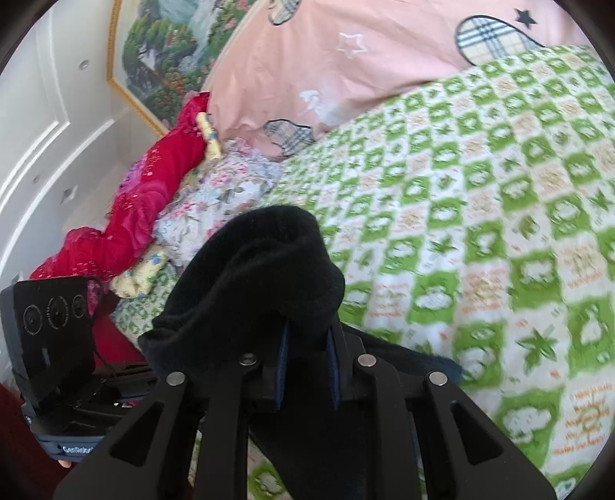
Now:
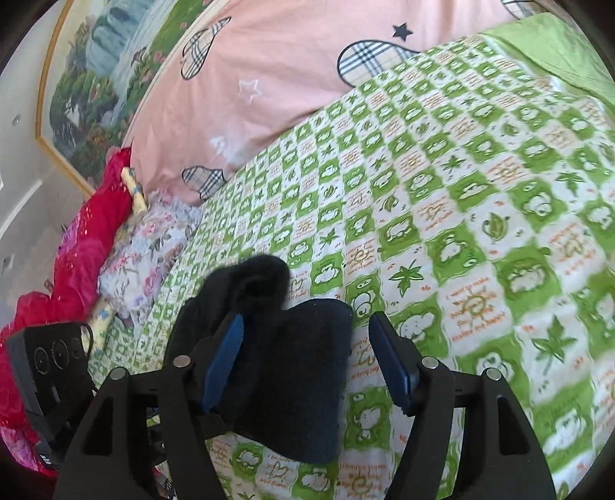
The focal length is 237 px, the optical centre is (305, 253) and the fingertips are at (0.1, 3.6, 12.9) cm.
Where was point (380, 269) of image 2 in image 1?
[508, 322]
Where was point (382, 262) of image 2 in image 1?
[512, 313]
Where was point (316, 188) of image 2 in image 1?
[428, 173]
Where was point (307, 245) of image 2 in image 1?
[412, 246]
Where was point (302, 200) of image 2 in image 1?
[408, 184]
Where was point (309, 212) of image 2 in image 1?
[417, 201]
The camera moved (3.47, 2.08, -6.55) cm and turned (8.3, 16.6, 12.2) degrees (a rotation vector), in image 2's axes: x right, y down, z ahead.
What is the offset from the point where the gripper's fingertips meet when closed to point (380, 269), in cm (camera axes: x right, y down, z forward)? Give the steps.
Same point in image 1: (508, 322)
Lens distortion: too large to triangulate
Depth by eye ≈ 19.2 cm
Right of the camera ≈ 6.3 cm
Down from the camera ≈ 1.4 cm
From the fingertips = (right, down, depth) - fingertips = (6.3, 1.4, 19.2) - (0.1, 3.6, 12.9) = (6.2, -2.2, 6.3) cm
Between the fingers? no
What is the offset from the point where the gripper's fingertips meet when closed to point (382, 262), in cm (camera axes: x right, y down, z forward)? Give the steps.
Same point in image 1: (512, 313)
Lens distortion: too large to triangulate
Depth by eye ≈ 19.5 cm
Right of the camera ≈ 6.6 cm
Down from the camera ≈ 0.8 cm
From the fingertips = (right, down, depth) - fingertips = (6.6, 0.8, 19.5) - (0.1, 3.6, 12.9) = (6.5, -2.8, 6.6) cm
Between the fingers? no
